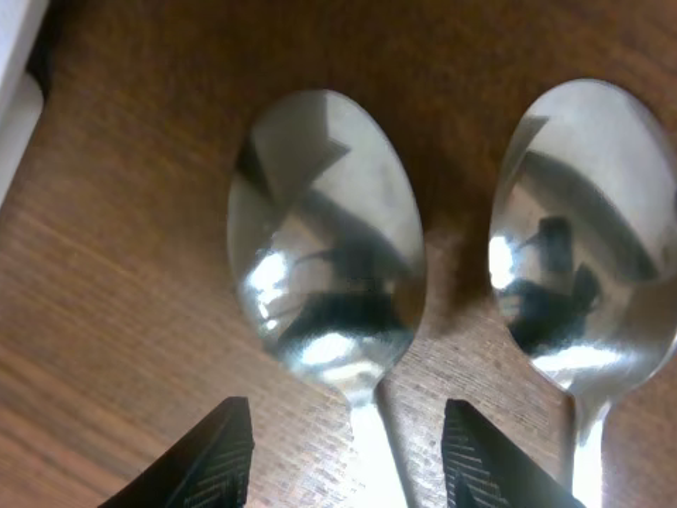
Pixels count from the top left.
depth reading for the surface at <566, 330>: 10.0 cm
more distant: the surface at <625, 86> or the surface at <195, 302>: the surface at <195, 302>
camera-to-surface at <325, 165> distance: 9.8 cm
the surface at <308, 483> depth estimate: 13.0 cm
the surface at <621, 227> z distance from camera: 9.9 cm
